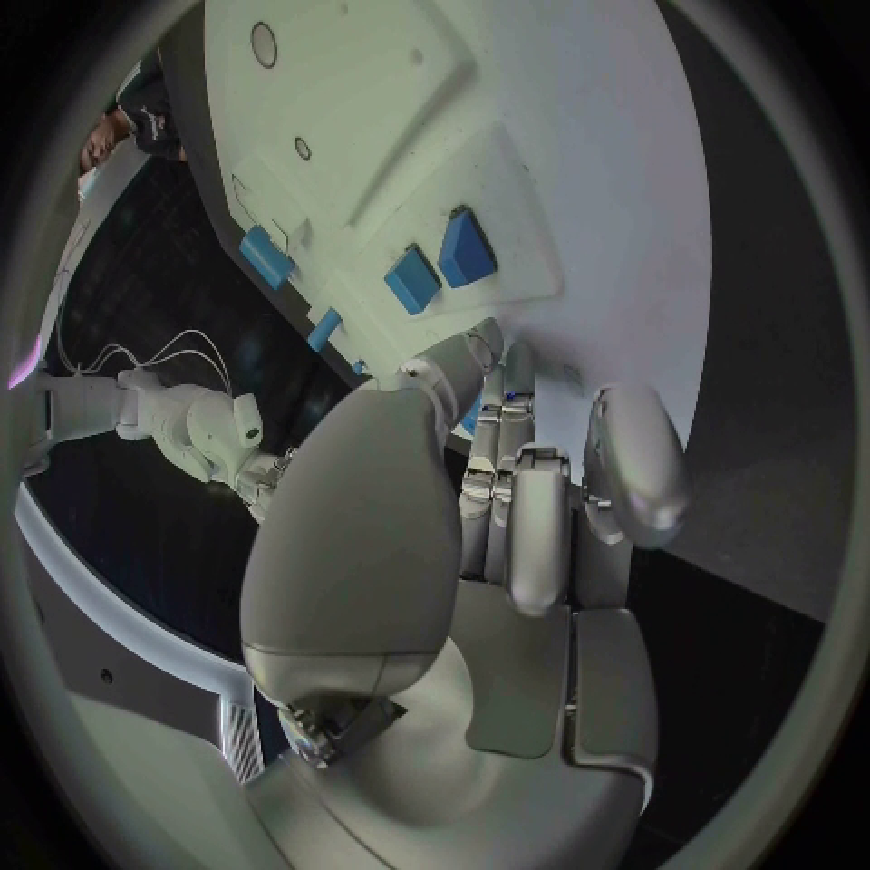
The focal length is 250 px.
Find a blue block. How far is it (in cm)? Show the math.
Position in the image: (466, 254)
Opposite edges: (447, 223), (476, 279)
Apparent size = √((476 - 447)² + (279 - 223)²) = 63 px
True size ≈ 2.0 cm
Distance = focal length · true size / apparent size = 250 · 2.0 / 63 = 7.9 cm
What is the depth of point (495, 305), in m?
0.107
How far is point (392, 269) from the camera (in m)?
0.100
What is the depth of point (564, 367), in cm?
10.8
